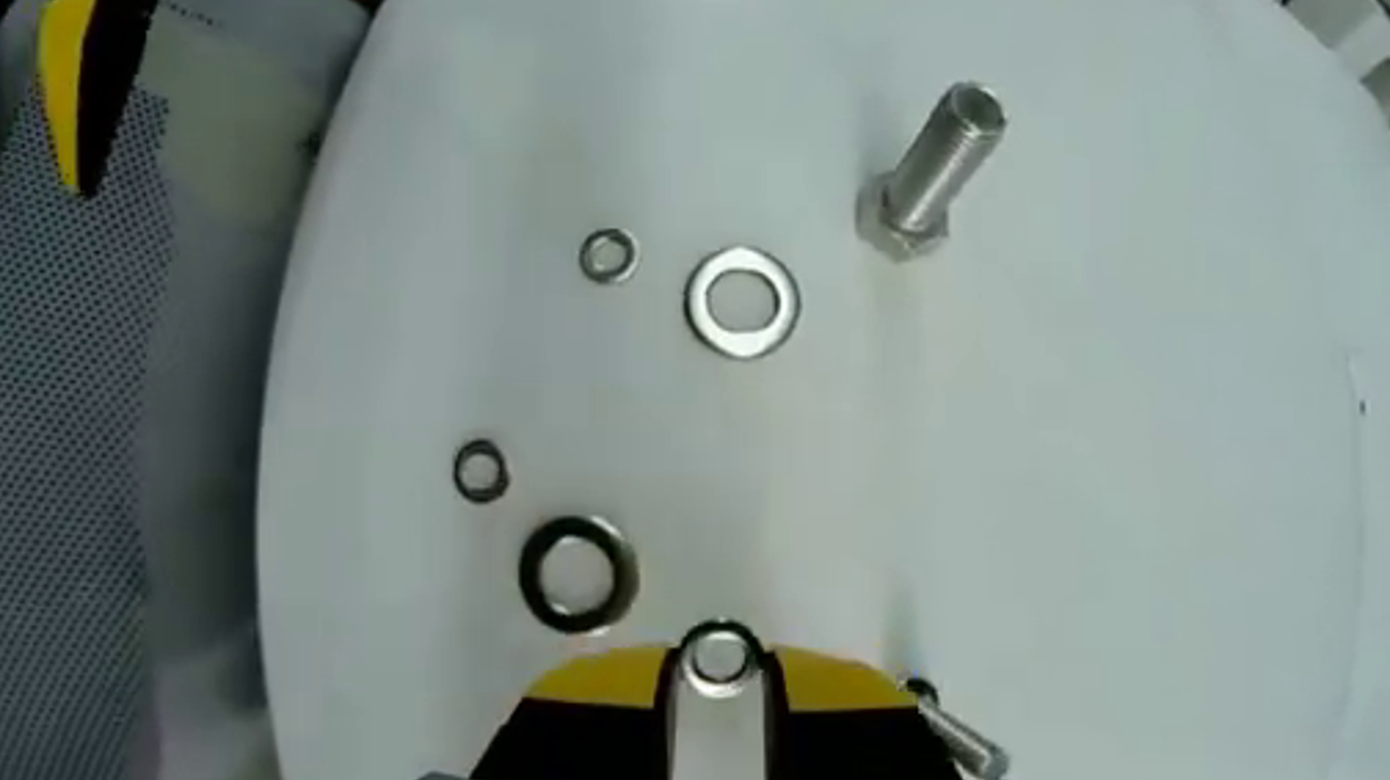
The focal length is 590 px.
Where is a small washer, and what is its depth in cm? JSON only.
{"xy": [746, 343], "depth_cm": 17.7}
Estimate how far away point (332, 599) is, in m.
0.16
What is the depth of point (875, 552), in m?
0.17
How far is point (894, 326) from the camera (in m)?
0.18
